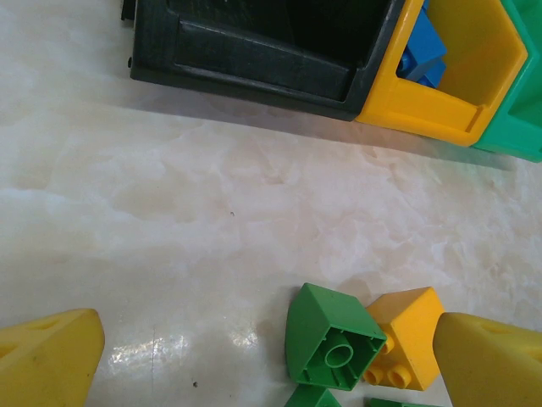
- In the camera's view, which way, left or right, should the yellow brick at <407, 315> be pushed to move it toward the gripper?
- left
- With the camera's rightward direction counted as positive, is the sideways correction the gripper needs to line up with the yellow brick at <407, 315> positive or negative?
- positive
- To centre the yellow-orange bin at <486, 55> in the photo, should the camera be panned left or right?
- right
